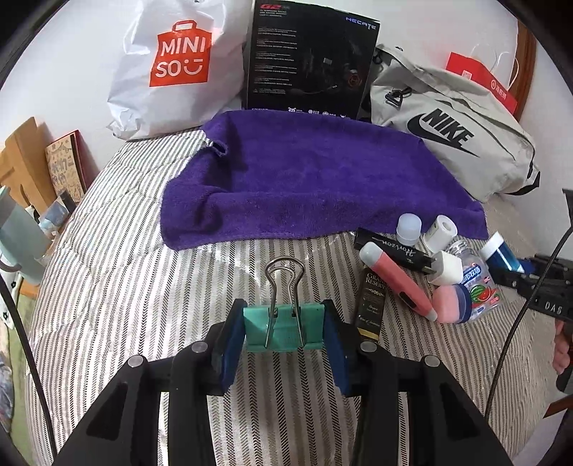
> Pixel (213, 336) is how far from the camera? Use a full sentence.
Pixel (213, 336) has a depth from the camera of 7.9 cm.
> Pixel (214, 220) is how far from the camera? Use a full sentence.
Pixel (214, 220) has a depth from the camera of 16.2 cm.
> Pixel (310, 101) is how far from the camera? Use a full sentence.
Pixel (310, 101) has a depth from the camera of 32.5 cm.
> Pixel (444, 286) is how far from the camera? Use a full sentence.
Pixel (444, 286) has a depth from the camera of 15.1 cm.
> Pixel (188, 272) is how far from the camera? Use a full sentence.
Pixel (188, 272) has a depth from the camera of 15.7 cm.
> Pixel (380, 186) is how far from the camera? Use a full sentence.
Pixel (380, 186) has a depth from the camera of 24.3 cm.
